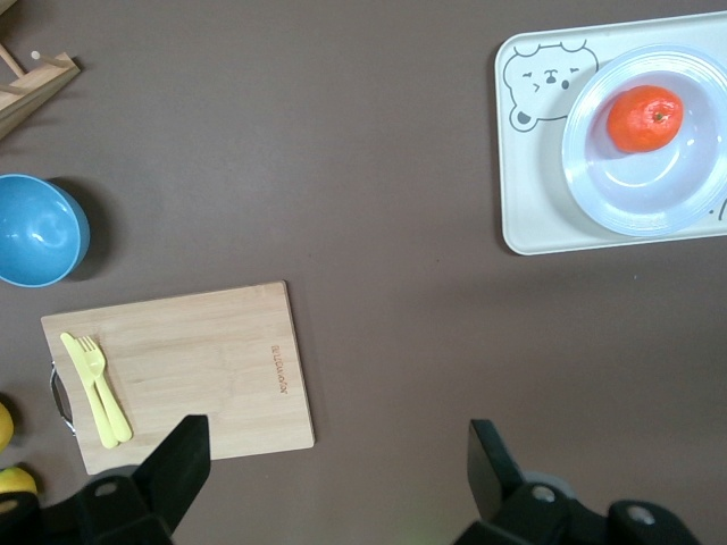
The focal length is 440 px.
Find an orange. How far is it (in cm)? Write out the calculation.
Position in the image: (648, 112)
Edges: (645, 85), (645, 151)
Size in the image = 151 - 85 = 66 px
True size ≈ 7.4 cm
Distance from the camera = focal length * true size / size in the image = 440 * 7.4 / 66 = 49.3 cm
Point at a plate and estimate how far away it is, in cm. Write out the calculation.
Position in the image: (652, 193)
Edges: (644, 47), (644, 235)
Size in the image = 235 - 47 = 188 px
True size ≈ 22.9 cm
Distance from the camera = focal length * true size / size in the image = 440 * 22.9 / 188 = 53.6 cm
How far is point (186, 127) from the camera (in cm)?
54.7
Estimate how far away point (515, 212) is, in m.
0.565
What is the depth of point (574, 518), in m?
0.100
